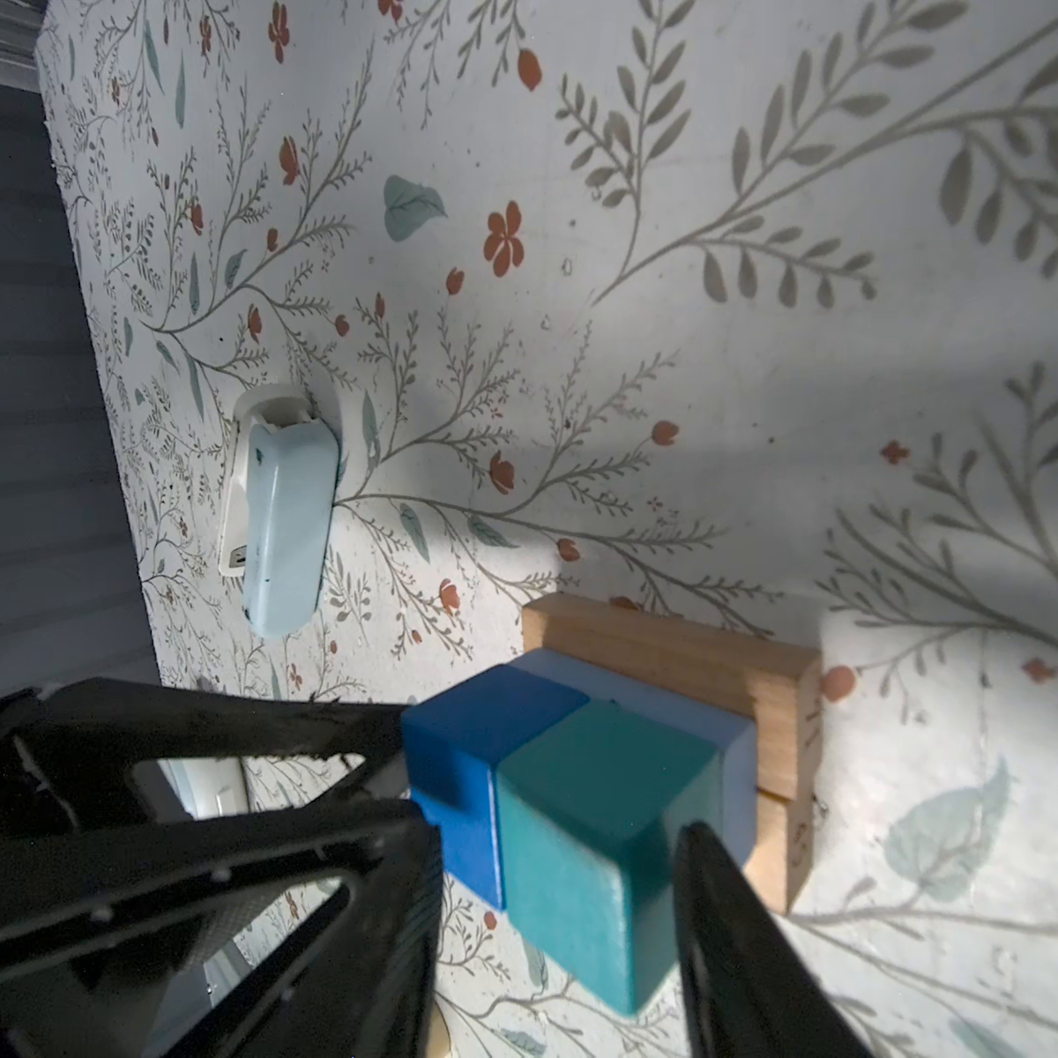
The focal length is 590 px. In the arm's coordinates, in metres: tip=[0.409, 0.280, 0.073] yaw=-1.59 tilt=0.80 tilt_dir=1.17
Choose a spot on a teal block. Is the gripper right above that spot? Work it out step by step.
Teal block: at (603, 787)
Going straight down, the gripper lands at: (557, 850)
Offset right in the picture ≈ 0.002 m
Offset up in the picture ≈ 0.007 m
Picture right, in the arm's axes = (cos(yaw), sin(yaw)) = (cos(-1.59), sin(-1.59)) = (-0.019, -1.000)
Picture up, in the arm's axes = (-sin(yaw), cos(yaw)) = (1.000, -0.019)
Move = offset right × picture right + offset up × picture up = 0.002 × (-0.019, -1.000) + 0.007 × (1.000, -0.019) = (0.007, -0.002) m
New position = tip + move = (0.409, 0.280) + (0.007, -0.002) = (0.416, 0.278) m
Length of the move = √(0.007² + (-0.002)²) = 0.007 m
Lined up (within 0.02 m)? 0.007 < 0.02, so yes
